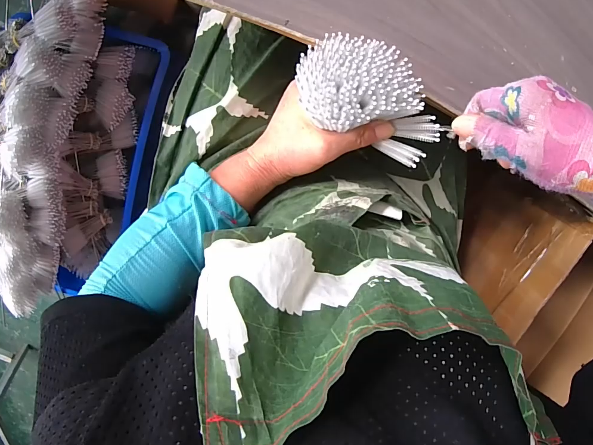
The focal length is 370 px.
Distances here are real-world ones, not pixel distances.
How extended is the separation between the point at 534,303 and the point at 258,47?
0.459 meters

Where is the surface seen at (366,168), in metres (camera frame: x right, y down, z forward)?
(0.071, -0.055, 0.364)

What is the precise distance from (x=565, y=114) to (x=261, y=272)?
0.201m

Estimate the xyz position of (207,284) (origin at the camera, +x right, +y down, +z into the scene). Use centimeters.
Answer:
(-4.9, 3.4, 19.5)

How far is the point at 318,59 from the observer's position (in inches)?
9.00

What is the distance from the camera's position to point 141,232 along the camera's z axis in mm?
287

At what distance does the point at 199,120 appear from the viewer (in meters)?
0.338

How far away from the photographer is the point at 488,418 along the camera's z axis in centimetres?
16.3

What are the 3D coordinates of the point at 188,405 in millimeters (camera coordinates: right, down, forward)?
(-56, 89, 158)

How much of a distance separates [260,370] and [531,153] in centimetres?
19.8

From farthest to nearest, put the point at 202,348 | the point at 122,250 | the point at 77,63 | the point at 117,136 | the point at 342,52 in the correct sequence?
the point at 117,136, the point at 77,63, the point at 122,250, the point at 342,52, the point at 202,348

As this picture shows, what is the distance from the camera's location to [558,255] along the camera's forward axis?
40.1cm

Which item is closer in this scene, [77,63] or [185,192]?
[185,192]

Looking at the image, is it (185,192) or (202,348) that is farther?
(185,192)

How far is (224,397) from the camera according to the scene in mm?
155

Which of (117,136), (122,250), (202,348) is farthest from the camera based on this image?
(117,136)

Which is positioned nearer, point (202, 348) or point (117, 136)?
point (202, 348)

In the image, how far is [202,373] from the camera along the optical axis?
16.1 cm

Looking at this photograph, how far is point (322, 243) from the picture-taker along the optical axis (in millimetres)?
240

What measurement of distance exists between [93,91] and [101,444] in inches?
25.00

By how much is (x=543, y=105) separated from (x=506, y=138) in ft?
0.111

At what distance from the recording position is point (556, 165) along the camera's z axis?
17.4cm

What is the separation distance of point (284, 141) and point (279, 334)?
0.158 m
